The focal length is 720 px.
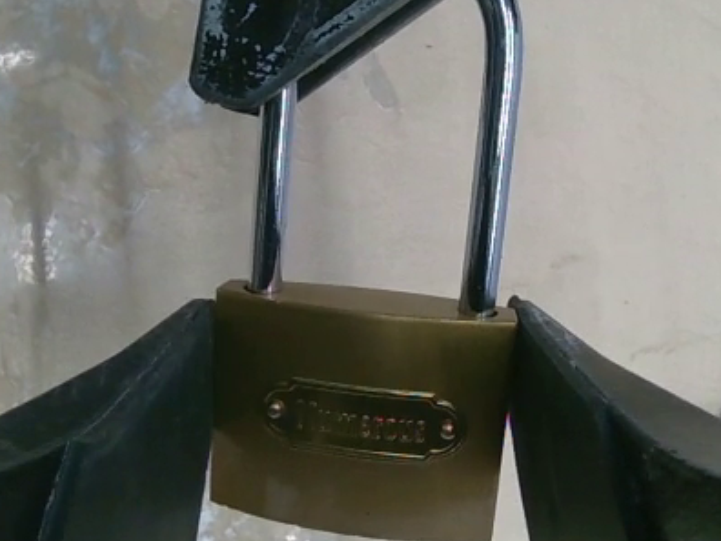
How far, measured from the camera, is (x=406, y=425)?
0.13 meters

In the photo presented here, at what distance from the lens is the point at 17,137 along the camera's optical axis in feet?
0.78

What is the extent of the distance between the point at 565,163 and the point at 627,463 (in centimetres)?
32.3

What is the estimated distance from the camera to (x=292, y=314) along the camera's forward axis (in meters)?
0.13

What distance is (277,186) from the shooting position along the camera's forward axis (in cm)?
13.3

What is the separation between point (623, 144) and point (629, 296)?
0.285 feet

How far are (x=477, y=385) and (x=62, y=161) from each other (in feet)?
0.59

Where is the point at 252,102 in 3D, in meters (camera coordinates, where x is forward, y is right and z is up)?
(0.121, -0.018, 0.028)

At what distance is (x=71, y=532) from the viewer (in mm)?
75

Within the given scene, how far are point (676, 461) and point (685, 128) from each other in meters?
0.43

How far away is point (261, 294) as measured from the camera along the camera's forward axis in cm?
13.4

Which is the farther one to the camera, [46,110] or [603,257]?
[603,257]

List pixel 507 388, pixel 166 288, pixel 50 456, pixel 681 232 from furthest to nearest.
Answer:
1. pixel 681 232
2. pixel 166 288
3. pixel 507 388
4. pixel 50 456

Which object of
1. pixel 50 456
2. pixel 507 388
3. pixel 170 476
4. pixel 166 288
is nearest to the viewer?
pixel 50 456

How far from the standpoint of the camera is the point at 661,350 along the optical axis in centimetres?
42.1

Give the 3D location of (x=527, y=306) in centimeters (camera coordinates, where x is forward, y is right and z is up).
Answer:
(13.9, 3.2, -0.7)

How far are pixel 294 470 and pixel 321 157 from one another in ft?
0.61

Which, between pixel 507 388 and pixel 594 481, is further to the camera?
pixel 507 388

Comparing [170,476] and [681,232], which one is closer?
[170,476]

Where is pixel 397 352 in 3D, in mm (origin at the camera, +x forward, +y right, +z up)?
(129, 7, -14)

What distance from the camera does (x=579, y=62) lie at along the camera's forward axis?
39.0 cm

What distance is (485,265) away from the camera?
0.426ft

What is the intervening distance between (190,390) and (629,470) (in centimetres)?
7.2
